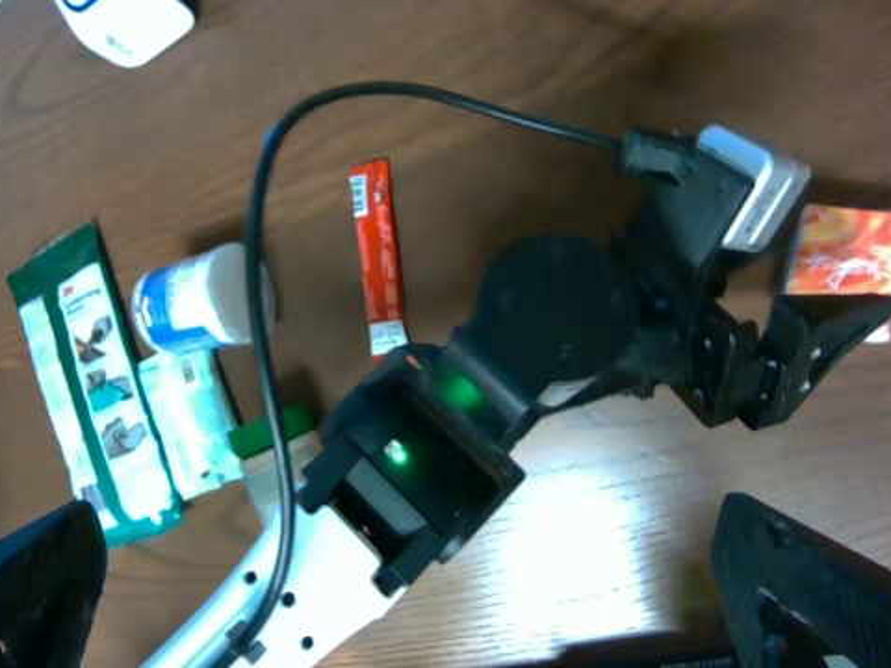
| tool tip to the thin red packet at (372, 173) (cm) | 40.0 |
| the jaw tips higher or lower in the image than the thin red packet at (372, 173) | lower |
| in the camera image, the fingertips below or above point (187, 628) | above |
